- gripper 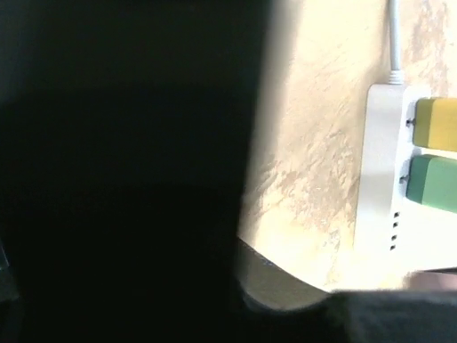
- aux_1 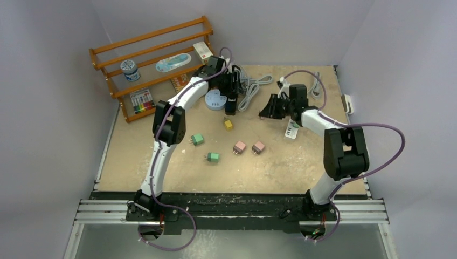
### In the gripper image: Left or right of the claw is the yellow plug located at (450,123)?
Right

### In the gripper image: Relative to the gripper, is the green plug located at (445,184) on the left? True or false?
False

